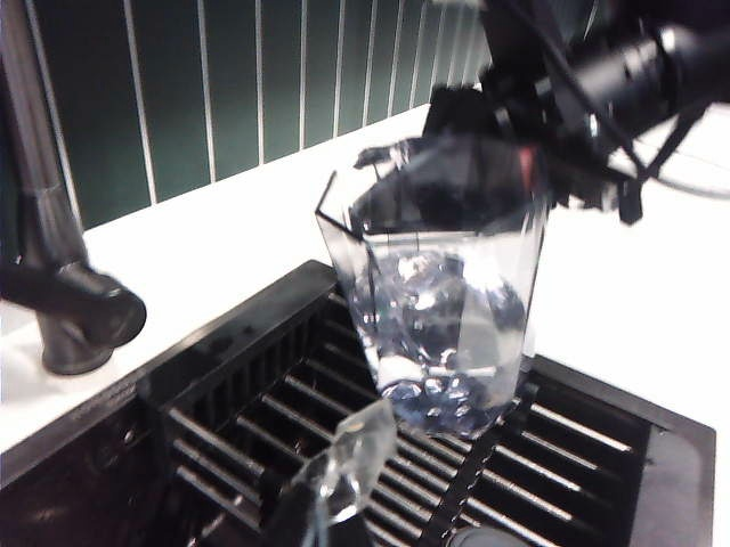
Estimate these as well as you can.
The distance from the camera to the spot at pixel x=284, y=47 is 0.584 meters.
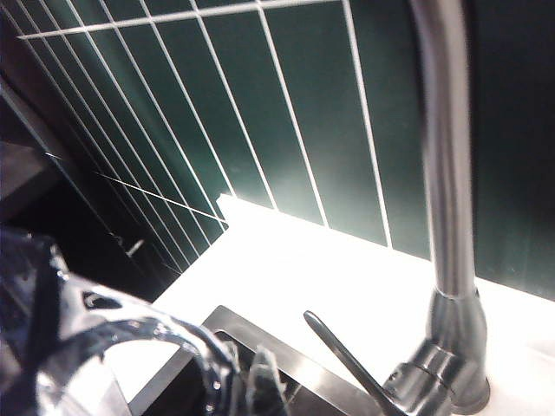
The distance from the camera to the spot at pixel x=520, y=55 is 0.211 meters.
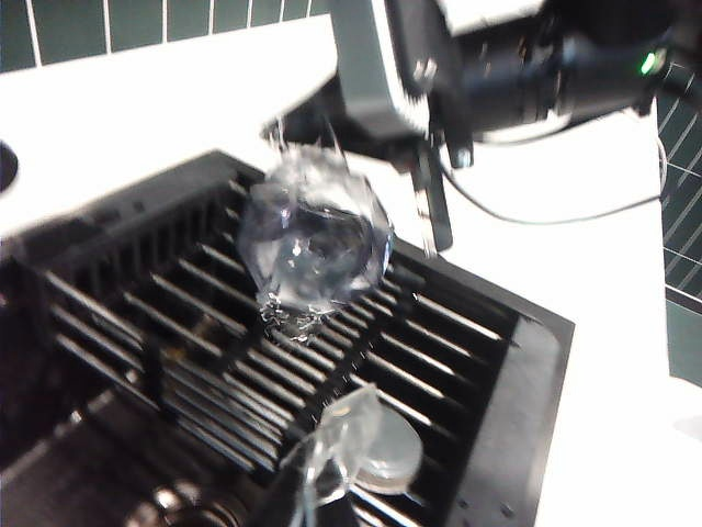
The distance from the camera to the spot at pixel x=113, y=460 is 0.450 meters.
